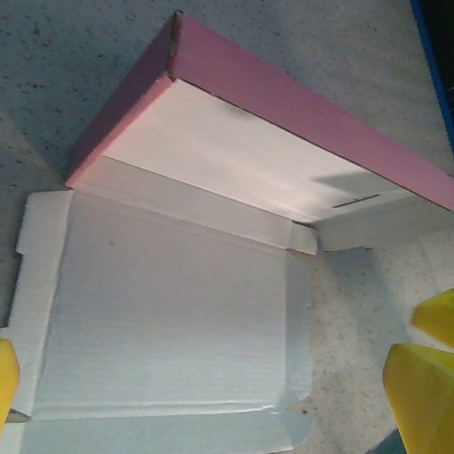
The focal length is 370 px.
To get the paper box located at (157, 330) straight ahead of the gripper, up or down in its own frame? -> Down.
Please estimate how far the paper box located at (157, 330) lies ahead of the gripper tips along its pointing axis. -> 11.5 cm.
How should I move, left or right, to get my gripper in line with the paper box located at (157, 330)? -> Left.
